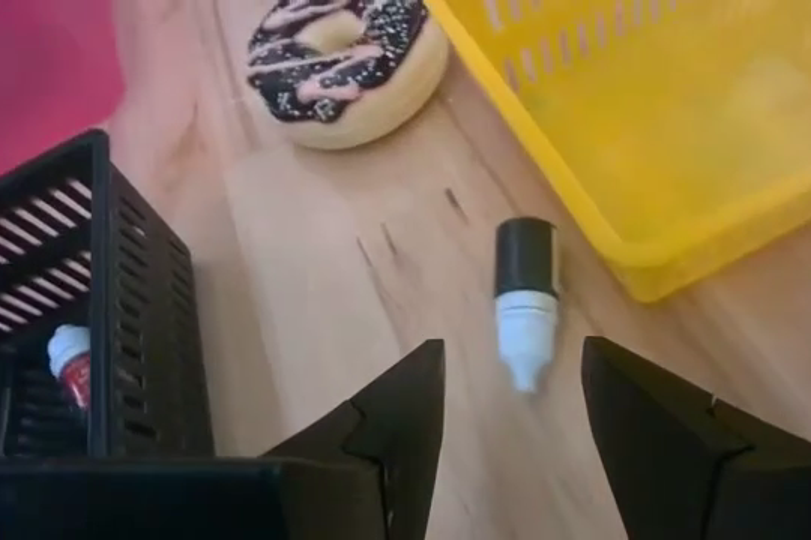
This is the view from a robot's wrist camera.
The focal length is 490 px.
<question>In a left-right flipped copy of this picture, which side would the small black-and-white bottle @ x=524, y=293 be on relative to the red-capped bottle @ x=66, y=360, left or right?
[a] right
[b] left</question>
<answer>b</answer>
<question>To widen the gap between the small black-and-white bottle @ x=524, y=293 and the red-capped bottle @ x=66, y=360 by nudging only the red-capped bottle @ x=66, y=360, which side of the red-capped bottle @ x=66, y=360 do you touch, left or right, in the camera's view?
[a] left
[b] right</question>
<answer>b</answer>
